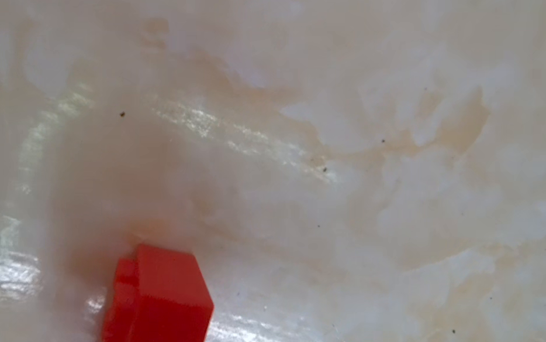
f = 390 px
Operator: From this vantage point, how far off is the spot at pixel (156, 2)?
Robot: Close to 108 mm.
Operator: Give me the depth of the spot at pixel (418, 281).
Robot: That's 157 mm.
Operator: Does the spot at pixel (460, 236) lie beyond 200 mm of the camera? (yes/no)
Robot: No
